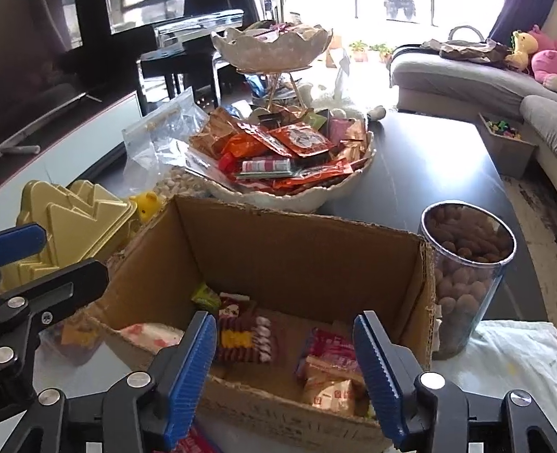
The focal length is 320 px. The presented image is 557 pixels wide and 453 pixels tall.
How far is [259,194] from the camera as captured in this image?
14.24 inches

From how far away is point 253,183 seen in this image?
436 millimetres

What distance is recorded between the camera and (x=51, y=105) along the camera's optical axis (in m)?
1.306

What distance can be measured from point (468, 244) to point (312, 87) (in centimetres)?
63.5

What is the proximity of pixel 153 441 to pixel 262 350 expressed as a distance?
25.0 cm

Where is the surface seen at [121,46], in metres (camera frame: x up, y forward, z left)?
(0.921, 1.316, 0.806)

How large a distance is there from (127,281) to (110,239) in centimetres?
12.1

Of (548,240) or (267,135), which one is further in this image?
(548,240)

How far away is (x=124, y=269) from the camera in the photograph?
24.1 cm

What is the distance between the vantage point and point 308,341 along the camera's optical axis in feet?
1.005

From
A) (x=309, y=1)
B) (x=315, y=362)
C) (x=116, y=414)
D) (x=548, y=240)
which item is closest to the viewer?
(x=116, y=414)

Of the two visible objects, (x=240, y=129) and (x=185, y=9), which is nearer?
(x=240, y=129)

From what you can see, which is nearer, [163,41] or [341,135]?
[341,135]

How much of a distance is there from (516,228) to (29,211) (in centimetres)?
70.4

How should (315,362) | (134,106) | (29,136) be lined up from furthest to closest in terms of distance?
1. (134,106)
2. (29,136)
3. (315,362)

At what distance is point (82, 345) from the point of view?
0.308 m

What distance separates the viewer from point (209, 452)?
0.232 metres

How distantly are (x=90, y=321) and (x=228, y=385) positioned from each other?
114 mm

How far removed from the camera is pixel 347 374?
0.861ft

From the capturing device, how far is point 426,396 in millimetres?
69

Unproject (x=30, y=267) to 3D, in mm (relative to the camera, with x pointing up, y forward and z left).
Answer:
(-42, 260, 259)

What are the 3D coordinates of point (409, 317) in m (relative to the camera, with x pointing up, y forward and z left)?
(-0.073, 0.236, -0.106)

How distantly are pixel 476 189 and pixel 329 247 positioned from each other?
1.466ft
